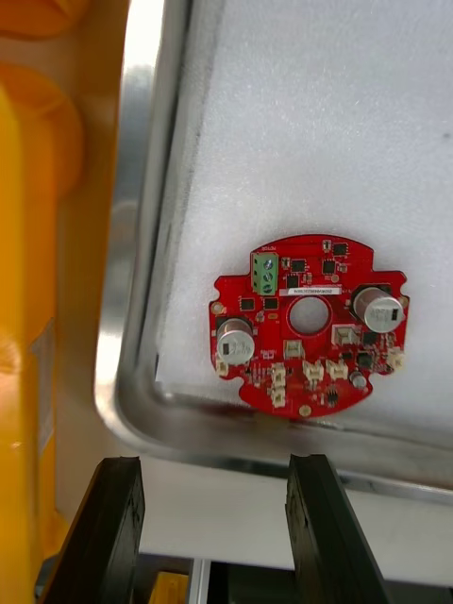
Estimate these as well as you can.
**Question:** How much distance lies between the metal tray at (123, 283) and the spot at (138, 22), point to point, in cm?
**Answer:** 8.7 centimeters

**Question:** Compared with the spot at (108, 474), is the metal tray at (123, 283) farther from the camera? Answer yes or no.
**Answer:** Yes

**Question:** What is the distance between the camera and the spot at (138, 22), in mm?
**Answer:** 110 millimeters

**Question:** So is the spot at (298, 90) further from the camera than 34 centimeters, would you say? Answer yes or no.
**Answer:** No

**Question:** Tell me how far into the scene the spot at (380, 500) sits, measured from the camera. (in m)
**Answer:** 0.240 meters

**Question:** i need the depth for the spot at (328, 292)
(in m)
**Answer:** 0.167 meters

